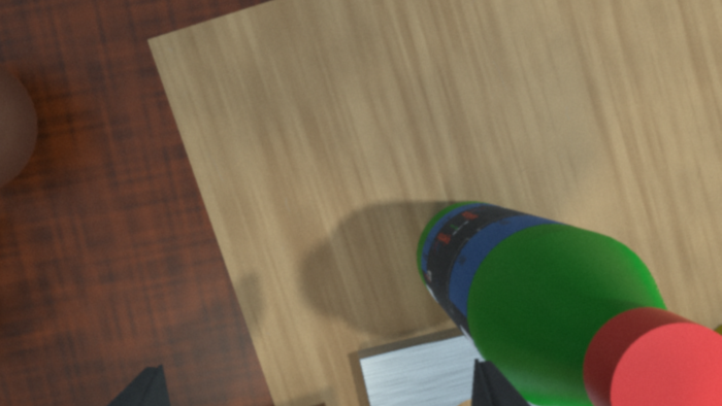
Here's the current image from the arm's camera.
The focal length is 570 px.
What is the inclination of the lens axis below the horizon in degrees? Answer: 84
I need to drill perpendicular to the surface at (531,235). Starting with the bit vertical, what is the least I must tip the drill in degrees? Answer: 90
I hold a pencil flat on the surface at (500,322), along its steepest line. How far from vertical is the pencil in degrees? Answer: 24
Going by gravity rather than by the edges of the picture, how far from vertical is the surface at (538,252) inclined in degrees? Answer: 24
